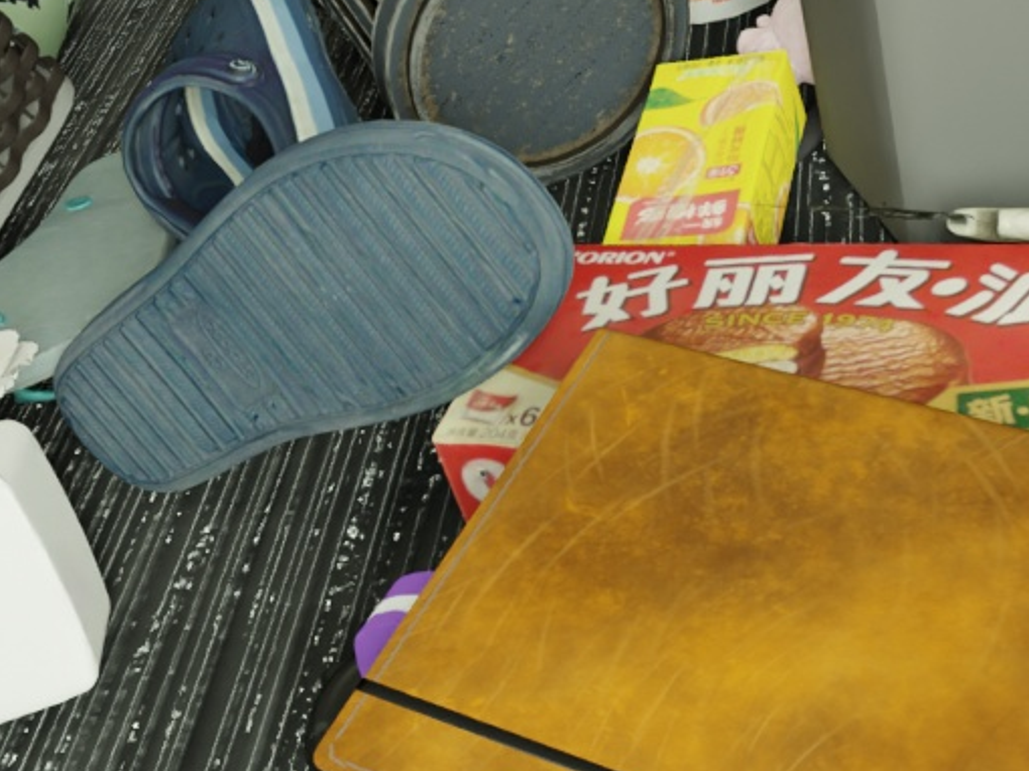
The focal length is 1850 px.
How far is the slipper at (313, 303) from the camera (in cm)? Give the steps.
Edge pixels: (68, 424), (546, 188)
True size parallel to the image plane ≈ 19.7 cm
Apparent size = sqrt((546 - 68)^2 + (424 - 188)^2) = 533 px
Distance from the camera = focal length * true size / apparent size = 1850 * 19.7 / 533 = 68.4 cm
